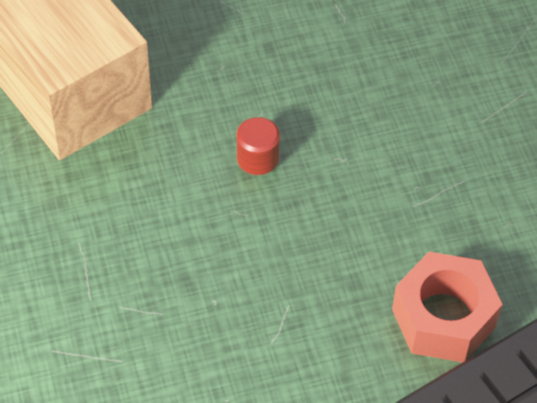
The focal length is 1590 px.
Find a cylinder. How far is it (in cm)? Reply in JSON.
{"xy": [258, 145], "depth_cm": 70.2}
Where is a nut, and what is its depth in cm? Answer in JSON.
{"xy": [454, 283], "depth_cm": 67.7}
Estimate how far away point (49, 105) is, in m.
0.69
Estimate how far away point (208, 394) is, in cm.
65.8
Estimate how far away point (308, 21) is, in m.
0.77
